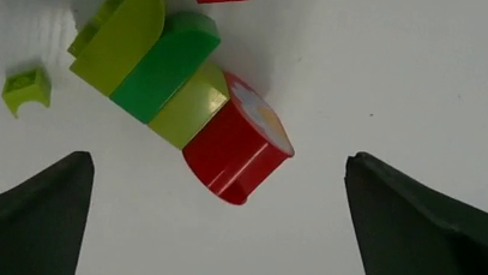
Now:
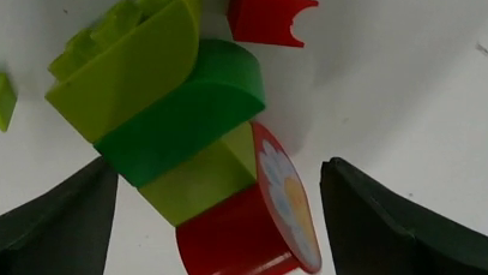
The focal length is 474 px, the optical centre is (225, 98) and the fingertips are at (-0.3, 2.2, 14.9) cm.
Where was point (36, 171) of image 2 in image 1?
[75, 134]
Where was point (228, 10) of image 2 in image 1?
out of view
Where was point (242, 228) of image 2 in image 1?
[230, 136]
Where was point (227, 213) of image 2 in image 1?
[216, 129]
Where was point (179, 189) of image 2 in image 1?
[176, 118]
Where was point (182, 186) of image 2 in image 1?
[179, 116]
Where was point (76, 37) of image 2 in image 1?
[84, 24]
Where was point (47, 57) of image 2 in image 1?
[66, 43]
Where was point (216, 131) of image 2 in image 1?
[190, 68]
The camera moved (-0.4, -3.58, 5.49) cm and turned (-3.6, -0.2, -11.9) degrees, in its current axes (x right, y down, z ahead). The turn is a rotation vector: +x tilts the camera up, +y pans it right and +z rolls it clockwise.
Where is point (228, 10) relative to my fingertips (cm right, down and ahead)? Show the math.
Same point in image 1: out of view, so can't triangulate
Depth ~ 14.7 cm
Right of the camera = (x - centre x) * depth / focal length = (228 - 225) * 14.7 / 474 = 0.1 cm
Down from the camera = (y - centre y) * depth / focal length = (10 - 98) * 14.7 / 474 = -2.7 cm
From the fingertips = (right, down, depth) - fingertips = (0.1, -2.7, 14.7) - (-0.3, 2.2, 14.9) = (0.4, -4.9, -0.2) cm
Would the fingertips close on that exact spot? no
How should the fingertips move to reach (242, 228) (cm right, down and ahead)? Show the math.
Same point in image 1: (230, 136)
Lens distortion: small
Corrected for the turn = (230, 136) rotated by (3.6, 0.2, 11.9) degrees = (227, 107)
Disparity in y = 107 - 228 = -121 px
Pixels from centre = 107 - 98 = 9 px
Depth = (focal length * move down - pixels from centre * move ahead) / disparity = (474 * (-3.58) - 9 * 5.49) / (-121) = (-1696.92 - 49.41) / (-121) = -1746.33 / (-121) = 14.4 cm
Right of the camera = (x - centre x) * depth / focal length = (242 - 225) * 14.4 / 474 = 0.5 cm
Down from the camera = (y - centre y) * depth / focal length = (228 - 98) * 14.4 / 474 = 3.9 cm
From the fingertips = (right, down, depth) - fingertips = (0.5, 3.9, 14.4) - (-0.3, 2.2, 14.9) = (0.8, 1.7, -0.5) cm
Would the fingertips close on that exact spot? yes
